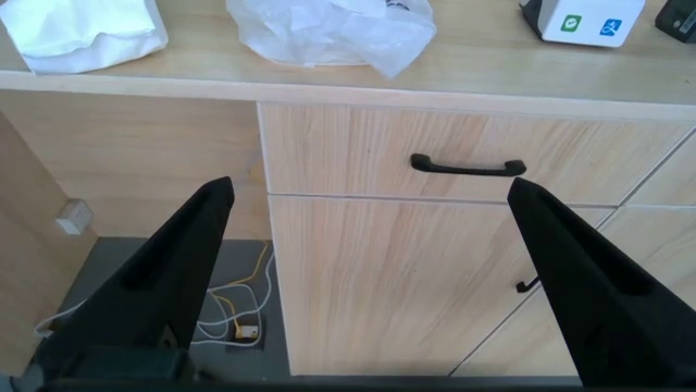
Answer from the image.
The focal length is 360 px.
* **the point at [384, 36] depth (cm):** 27.6
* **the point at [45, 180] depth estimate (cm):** 103.4
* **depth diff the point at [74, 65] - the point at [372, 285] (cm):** -30.5
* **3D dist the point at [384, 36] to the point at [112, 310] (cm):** 26.3
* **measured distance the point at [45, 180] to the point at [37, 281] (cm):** 29.3
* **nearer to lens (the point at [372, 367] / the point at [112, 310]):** point at [112, 310]
